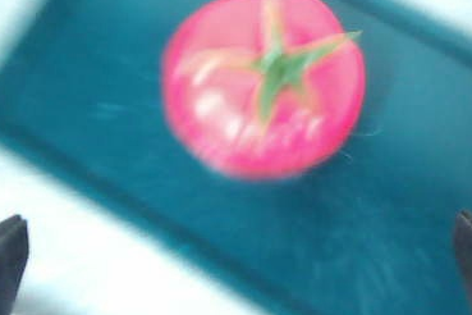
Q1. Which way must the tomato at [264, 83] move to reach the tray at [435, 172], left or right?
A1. right

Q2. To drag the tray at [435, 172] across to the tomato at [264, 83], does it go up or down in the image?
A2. up

